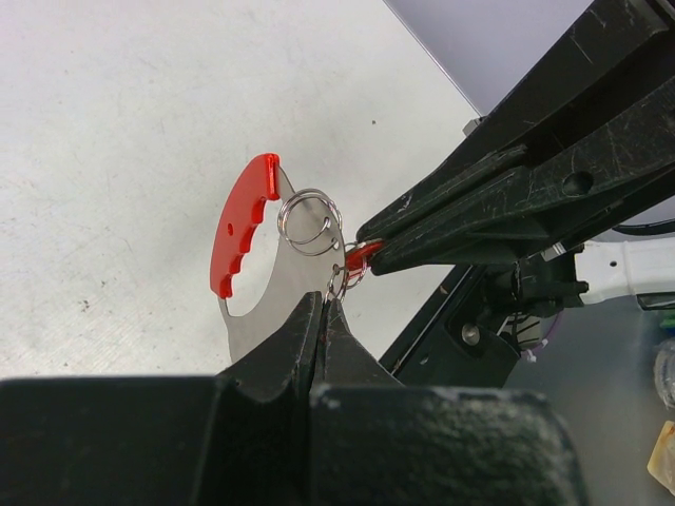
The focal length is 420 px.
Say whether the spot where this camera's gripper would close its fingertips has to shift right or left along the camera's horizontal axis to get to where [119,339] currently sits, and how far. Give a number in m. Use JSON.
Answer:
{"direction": "left", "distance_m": 0.207}

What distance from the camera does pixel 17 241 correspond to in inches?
15.42

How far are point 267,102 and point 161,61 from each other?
13.3cm

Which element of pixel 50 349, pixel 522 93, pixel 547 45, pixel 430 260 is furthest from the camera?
pixel 547 45

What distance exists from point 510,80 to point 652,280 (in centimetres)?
41.7

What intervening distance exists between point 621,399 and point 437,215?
0.706 metres

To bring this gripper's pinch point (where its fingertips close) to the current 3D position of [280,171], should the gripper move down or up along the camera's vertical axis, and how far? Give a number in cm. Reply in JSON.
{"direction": "up", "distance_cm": 5.5}

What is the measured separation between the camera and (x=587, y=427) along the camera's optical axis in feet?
2.033

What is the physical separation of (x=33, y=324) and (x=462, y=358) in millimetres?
492

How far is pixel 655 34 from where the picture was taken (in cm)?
12.6

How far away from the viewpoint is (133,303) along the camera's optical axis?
1.372 feet

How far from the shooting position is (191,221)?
0.462m

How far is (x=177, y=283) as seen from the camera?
44.0cm

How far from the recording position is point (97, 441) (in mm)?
31

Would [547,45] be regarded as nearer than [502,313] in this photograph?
No

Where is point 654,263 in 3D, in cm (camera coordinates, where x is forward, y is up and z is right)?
(42.7, -0.6, 33.2)

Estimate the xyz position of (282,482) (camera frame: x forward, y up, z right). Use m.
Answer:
(0.064, -0.035, -0.008)

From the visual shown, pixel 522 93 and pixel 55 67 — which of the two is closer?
pixel 522 93

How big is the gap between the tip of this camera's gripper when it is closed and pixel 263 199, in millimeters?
68

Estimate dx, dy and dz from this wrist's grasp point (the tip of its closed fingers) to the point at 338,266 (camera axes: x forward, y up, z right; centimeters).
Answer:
(0.5, 1.4, 0.6)

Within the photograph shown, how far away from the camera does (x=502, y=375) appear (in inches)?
22.76

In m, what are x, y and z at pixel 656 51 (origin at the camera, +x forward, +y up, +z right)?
(0.129, 0.065, 0.101)

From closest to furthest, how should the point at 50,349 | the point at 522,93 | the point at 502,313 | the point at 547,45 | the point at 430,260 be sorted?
the point at 522,93 → the point at 430,260 → the point at 50,349 → the point at 502,313 → the point at 547,45

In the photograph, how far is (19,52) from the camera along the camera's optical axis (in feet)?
1.430

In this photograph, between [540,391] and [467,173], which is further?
[540,391]

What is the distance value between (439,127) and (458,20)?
19.2cm

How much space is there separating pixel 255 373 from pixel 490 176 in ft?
0.381
